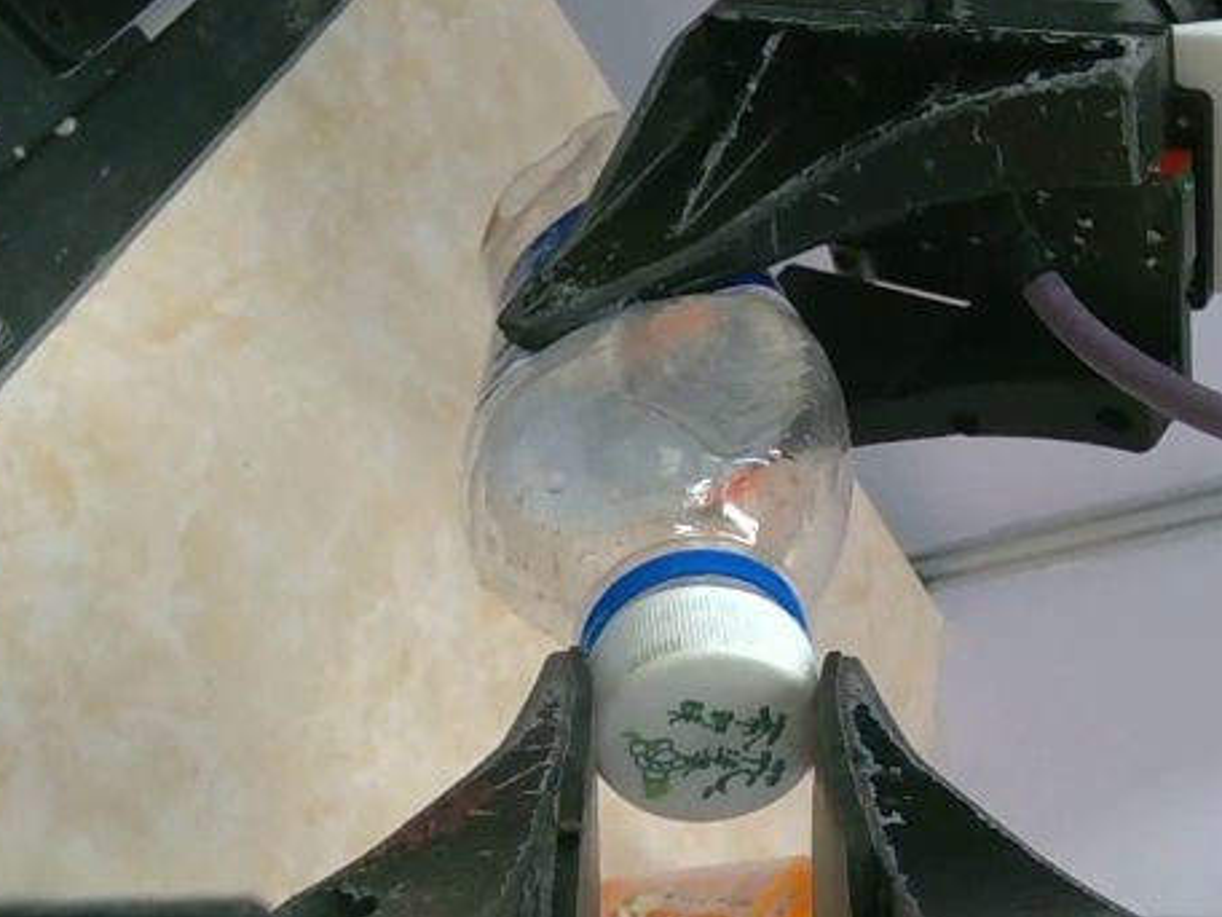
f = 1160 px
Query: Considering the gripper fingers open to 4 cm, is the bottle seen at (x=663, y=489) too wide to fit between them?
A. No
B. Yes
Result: B.
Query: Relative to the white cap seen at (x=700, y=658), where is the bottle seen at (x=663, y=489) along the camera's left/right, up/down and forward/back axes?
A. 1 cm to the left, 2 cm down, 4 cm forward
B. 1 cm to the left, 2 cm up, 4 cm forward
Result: B.
